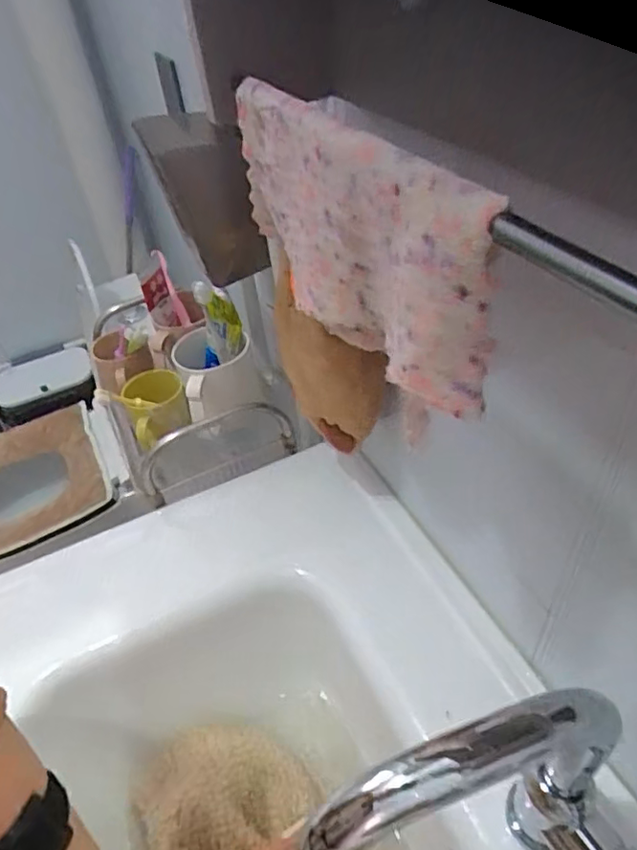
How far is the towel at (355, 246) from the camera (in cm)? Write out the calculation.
Opposite edges: (244, 80), (480, 411)
Actual span ≈ 20.7 cm
Span in pixels = √((480 - 244)² + (411 - 80)²) = 407 px
Focal length ≈ 570 px
Distance = focal length · actual span / span in pixels = 570 · 20.7 / 407 = 29.0 cm
